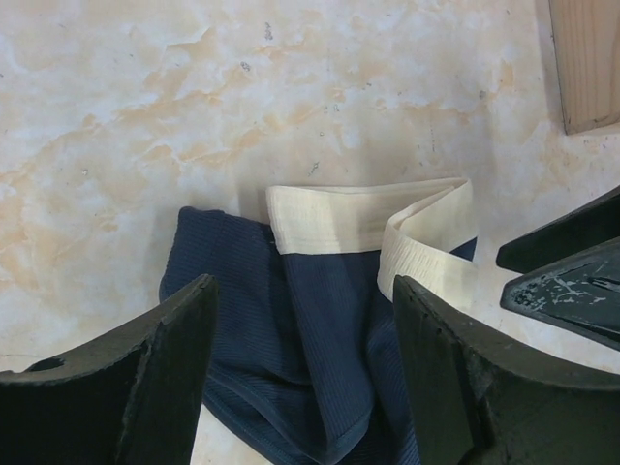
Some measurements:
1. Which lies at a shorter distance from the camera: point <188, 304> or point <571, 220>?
point <188, 304>
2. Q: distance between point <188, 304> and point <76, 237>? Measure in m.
approximately 0.123 m
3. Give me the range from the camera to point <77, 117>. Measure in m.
approximately 0.204 m
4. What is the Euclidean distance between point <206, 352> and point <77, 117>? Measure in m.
approximately 0.145 m
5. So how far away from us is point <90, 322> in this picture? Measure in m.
approximately 0.203 m
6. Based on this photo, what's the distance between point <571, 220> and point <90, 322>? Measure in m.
approximately 0.249 m
